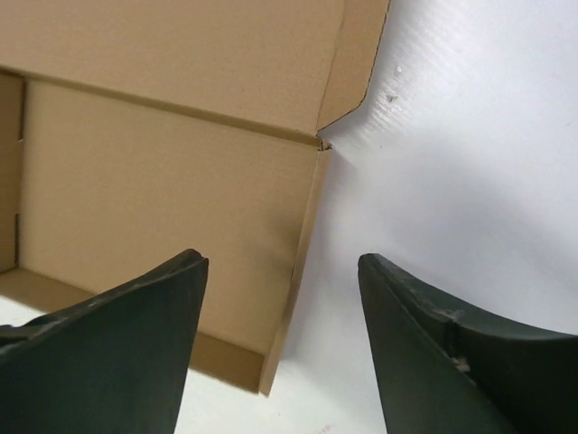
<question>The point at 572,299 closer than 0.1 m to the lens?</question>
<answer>No</answer>
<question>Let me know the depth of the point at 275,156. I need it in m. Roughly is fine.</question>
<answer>About 0.19 m</answer>
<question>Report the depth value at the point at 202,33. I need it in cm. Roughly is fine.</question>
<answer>About 16 cm</answer>
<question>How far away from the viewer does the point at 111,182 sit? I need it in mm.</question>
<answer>About 216 mm</answer>
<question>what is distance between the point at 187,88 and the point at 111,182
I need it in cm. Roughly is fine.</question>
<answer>About 9 cm</answer>
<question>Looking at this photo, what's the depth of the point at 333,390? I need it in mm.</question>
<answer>About 208 mm</answer>
